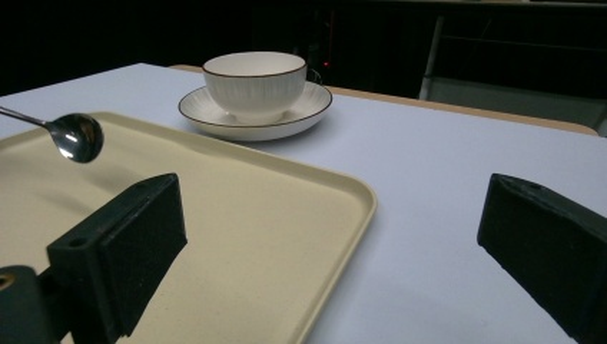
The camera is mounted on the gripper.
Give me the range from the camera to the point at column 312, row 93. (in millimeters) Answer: The depth is 388 millimeters.
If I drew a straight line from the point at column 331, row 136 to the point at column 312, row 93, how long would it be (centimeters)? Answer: ~7.8 centimeters
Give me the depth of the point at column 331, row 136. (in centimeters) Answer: About 34.1 centimeters from the camera.
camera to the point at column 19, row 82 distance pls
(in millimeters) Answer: The point at column 19, row 82 sits about 798 millimeters away.
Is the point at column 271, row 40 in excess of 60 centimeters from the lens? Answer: Yep.
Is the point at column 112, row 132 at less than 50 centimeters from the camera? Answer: Yep.
